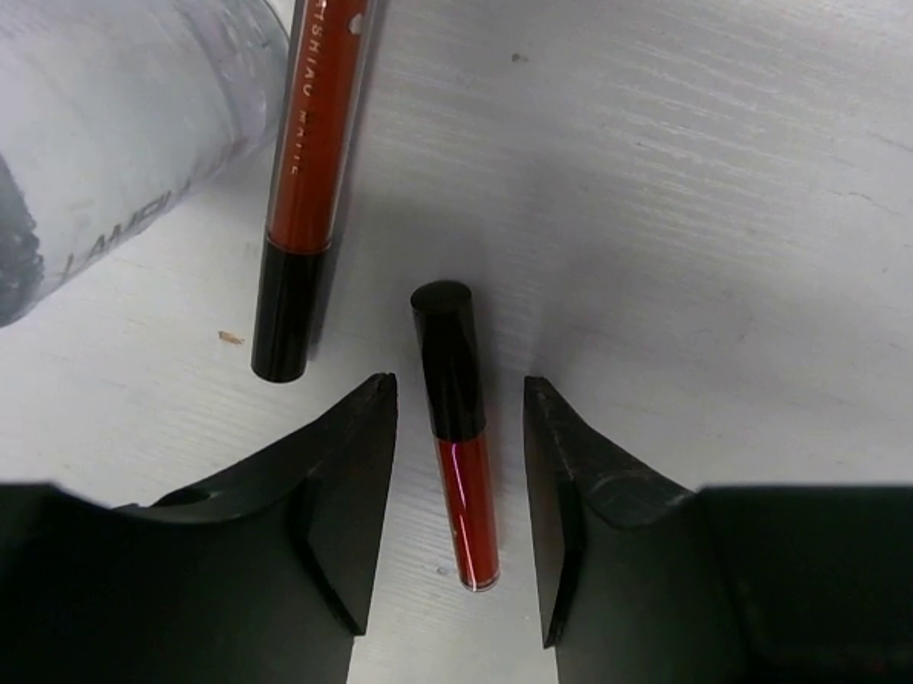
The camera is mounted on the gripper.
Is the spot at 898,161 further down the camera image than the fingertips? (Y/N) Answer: N.
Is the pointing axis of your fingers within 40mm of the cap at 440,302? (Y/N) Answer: Y.
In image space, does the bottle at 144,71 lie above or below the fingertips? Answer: Above.
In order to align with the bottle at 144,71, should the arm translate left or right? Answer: Left.
